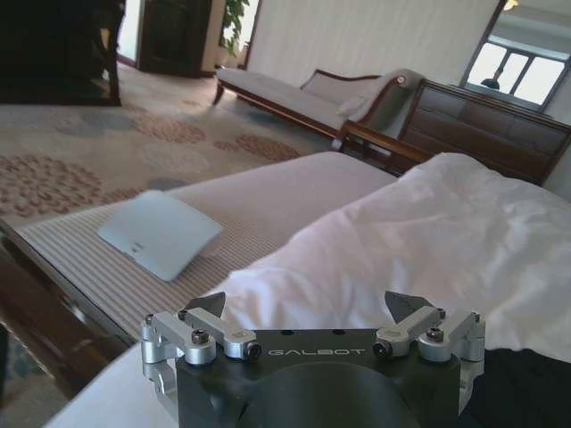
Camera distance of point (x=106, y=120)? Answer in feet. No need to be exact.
8 ft

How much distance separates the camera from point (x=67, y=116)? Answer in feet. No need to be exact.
7 ft

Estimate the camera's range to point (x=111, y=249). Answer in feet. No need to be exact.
2 ft

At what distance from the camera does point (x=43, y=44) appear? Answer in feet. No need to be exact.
8 ft

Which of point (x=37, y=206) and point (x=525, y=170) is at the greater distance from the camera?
point (x=525, y=170)

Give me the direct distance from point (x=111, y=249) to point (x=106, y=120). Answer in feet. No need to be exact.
7 ft

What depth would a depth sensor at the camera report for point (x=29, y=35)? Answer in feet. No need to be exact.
7 ft

